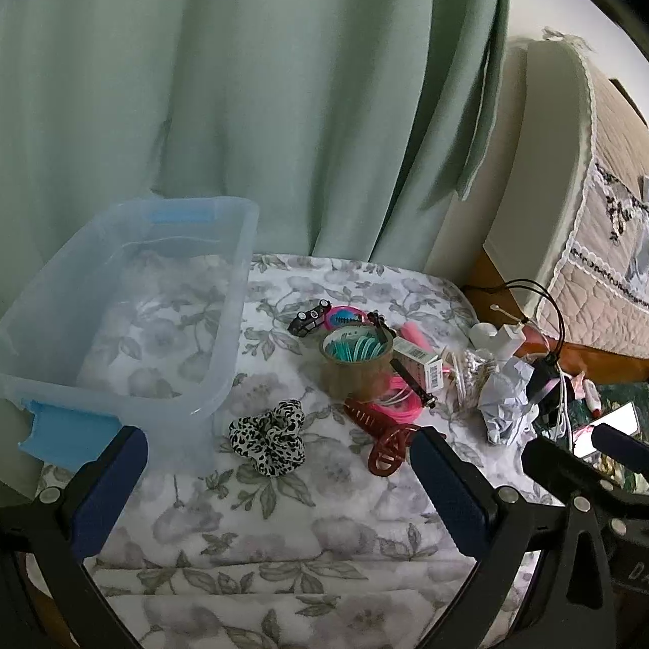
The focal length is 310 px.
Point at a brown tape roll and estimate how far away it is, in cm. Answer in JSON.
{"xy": [361, 381], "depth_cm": 31.9}
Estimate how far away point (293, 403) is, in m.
0.287
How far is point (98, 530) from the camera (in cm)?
6.2
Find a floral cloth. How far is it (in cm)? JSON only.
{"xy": [325, 554], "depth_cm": 22.4}
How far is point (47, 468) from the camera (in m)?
0.251
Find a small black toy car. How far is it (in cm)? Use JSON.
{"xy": [305, 321], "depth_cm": 40.4}
